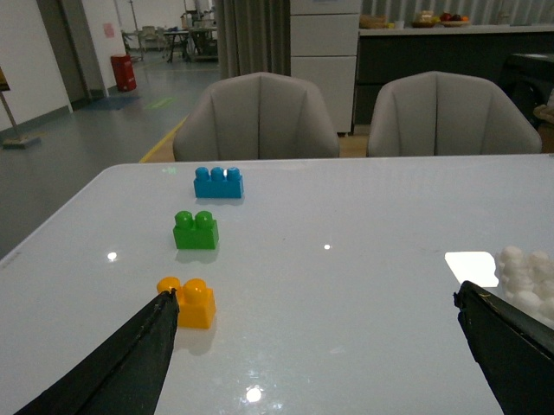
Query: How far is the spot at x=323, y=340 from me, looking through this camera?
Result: Approx. 15.6 in.
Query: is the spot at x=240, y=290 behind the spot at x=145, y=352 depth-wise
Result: Yes.
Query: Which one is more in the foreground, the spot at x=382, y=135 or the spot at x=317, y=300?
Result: The spot at x=317, y=300.
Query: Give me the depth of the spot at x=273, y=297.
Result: Approx. 18.0 in.
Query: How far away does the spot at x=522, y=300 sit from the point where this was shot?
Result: Approx. 15.5 in.
